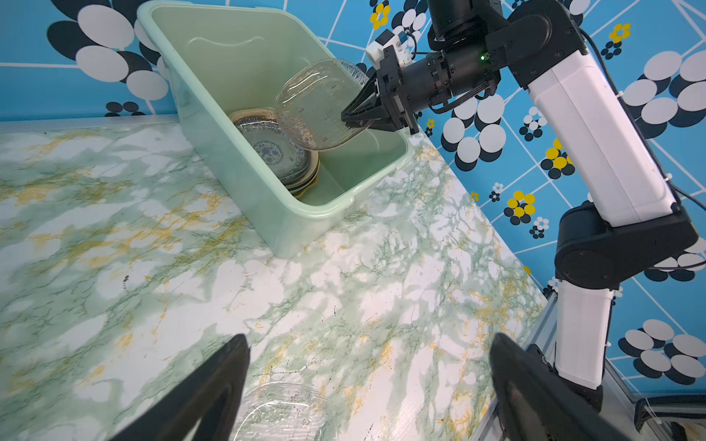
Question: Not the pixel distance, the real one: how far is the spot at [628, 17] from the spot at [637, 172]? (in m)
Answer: I'd say 0.453 m.

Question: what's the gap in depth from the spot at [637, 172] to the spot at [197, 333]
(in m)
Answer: Around 0.056 m deeper.

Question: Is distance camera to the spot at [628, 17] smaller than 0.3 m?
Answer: no

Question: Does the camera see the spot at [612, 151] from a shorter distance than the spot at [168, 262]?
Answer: yes

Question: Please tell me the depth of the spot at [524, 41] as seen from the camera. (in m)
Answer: Looks like 0.266 m.

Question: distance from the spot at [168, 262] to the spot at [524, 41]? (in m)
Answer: Straight line: 0.519 m.

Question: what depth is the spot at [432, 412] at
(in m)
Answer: About 0.404 m from the camera.

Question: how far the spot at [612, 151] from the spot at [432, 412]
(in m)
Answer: It's about 0.428 m.

